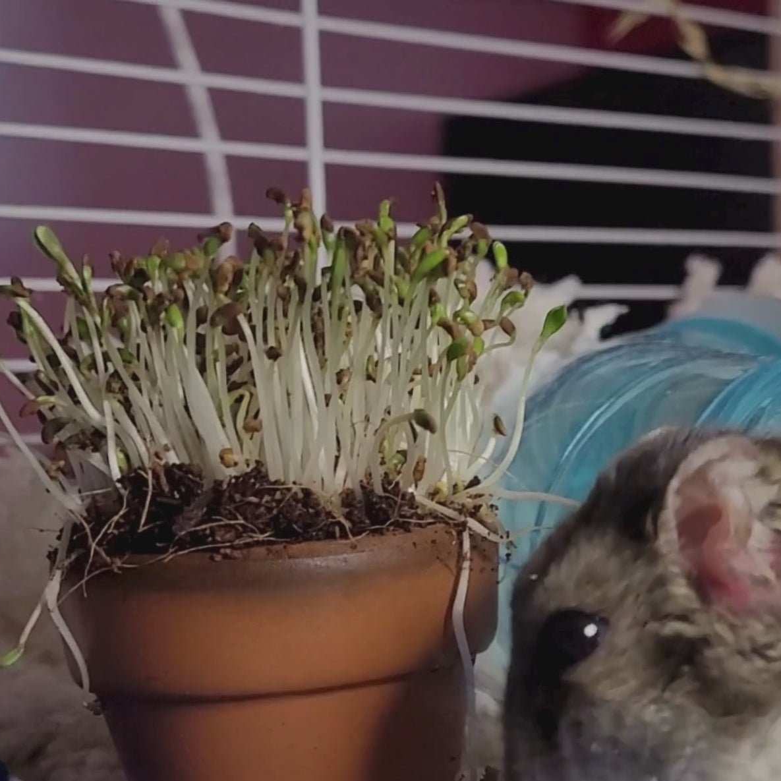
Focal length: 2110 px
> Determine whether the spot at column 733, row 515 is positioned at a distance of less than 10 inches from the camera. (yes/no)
yes
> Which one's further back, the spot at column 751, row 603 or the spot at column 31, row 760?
The spot at column 31, row 760.
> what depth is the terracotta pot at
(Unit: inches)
Approximately 8.9 inches.
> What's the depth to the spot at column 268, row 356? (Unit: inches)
That's 9.0 inches.
